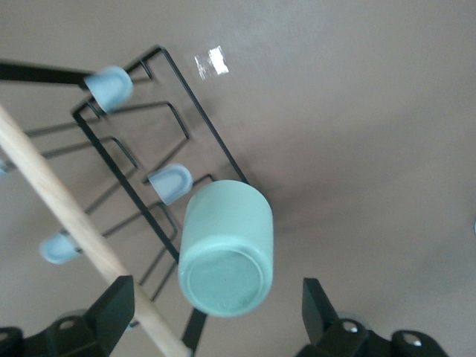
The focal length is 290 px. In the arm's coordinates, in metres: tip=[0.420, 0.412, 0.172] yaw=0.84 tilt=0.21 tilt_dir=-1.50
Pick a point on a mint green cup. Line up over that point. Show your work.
Mint green cup: at (225, 263)
Where the gripper would land: (227, 264)
Error right in the image ≈ -0.001 m
Error up in the image ≈ 0.000 m
Image right, in the arm's axes = (cos(yaw), sin(yaw)) = (cos(0.84), sin(0.84)) = (0.667, 0.745)
Image up, in the arm's axes = (-sin(yaw), cos(yaw)) = (-0.745, 0.667)
Move = error right × image right + error up × image up = -0.001 × (0.667, 0.745) + 0.000 × (-0.745, 0.667) = (-0.001, -0.001) m
New position = tip + move = (0.420, 0.412) + (-0.001, -0.001) = (0.419, 0.411) m
Distance to move = √((-0.001)² + (-0.001)²) = 0.001 m
Already lined up (within 0.02 m)? 0.001 < 0.02, so yes
